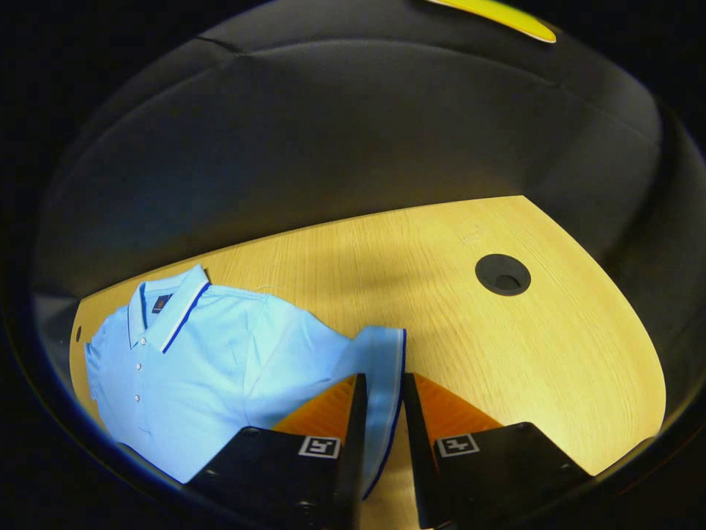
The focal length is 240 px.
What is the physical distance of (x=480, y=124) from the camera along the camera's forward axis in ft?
0.553

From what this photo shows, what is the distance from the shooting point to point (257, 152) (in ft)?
0.568

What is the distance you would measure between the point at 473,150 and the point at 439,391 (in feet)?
0.819

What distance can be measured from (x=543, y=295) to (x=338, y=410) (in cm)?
18.7

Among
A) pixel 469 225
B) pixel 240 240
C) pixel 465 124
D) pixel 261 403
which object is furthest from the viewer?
pixel 240 240

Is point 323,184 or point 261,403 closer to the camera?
point 261,403

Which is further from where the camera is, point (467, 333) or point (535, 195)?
point (535, 195)

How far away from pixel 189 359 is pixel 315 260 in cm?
17.8

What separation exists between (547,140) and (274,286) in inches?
14.77

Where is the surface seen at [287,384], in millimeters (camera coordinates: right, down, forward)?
(-52, 101, 153)

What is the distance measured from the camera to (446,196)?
26.1 cm

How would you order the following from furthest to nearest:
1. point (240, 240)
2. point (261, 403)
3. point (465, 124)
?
point (240, 240) > point (465, 124) > point (261, 403)

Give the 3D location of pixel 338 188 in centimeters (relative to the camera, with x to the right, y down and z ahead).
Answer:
(-1.6, -8.9, 23.1)

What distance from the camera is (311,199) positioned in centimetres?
23.8

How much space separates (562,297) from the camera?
0.144 metres

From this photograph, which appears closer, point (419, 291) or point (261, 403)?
point (261, 403)

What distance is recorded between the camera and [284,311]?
0.202 m

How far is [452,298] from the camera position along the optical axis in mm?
176

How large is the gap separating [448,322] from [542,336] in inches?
3.11

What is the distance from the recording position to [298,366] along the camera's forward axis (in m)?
0.164

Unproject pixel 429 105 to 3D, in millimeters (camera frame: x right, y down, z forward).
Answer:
(60, -158, 152)

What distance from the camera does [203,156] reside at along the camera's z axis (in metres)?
0.158

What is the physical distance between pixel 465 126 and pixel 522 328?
213 mm
